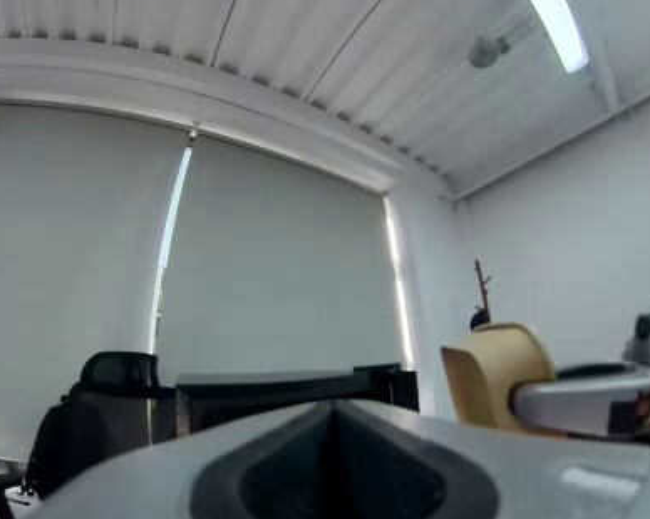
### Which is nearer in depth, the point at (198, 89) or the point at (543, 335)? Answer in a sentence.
When the point at (198, 89) and the point at (543, 335) are compared by distance to the camera, the closer is the point at (198, 89).

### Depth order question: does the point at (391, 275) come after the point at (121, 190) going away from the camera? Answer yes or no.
yes

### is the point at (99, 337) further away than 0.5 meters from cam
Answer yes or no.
yes

